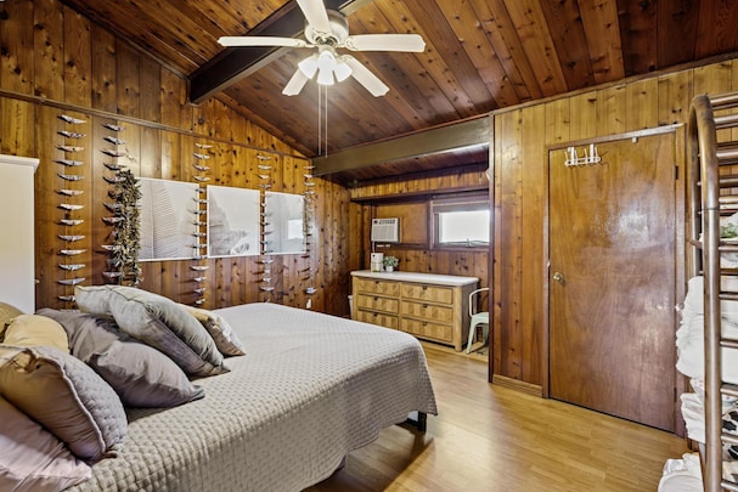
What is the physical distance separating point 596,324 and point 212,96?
4.17 m

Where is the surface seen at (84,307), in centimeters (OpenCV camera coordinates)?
(-148, 32, 177)

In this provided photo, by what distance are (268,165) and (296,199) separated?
23.2 inches

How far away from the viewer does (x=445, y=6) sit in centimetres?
228

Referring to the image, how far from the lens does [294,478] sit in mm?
1433

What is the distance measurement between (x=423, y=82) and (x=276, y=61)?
1412 mm

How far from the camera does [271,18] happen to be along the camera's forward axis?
8.80ft

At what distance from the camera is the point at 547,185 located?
2.82m

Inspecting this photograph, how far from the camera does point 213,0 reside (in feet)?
8.81

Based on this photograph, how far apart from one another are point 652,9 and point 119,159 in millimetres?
4333

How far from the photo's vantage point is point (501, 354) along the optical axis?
123 inches

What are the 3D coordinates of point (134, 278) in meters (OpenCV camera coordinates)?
(-2.25, 0.31, 3.27)

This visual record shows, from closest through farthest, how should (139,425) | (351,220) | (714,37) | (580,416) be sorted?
(139,425), (714,37), (580,416), (351,220)

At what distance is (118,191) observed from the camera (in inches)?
128

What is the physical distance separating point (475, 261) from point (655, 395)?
2.33 meters

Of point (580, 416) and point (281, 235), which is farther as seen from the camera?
point (281, 235)

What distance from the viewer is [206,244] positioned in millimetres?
3846

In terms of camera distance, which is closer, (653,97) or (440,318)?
(653,97)

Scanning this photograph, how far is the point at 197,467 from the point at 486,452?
67.1 inches

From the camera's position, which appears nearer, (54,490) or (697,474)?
(54,490)

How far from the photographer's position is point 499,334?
313 centimetres

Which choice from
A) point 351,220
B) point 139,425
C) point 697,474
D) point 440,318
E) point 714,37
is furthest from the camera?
point 351,220

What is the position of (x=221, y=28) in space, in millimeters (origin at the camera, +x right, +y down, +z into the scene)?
(-1286, -1905, 2950)
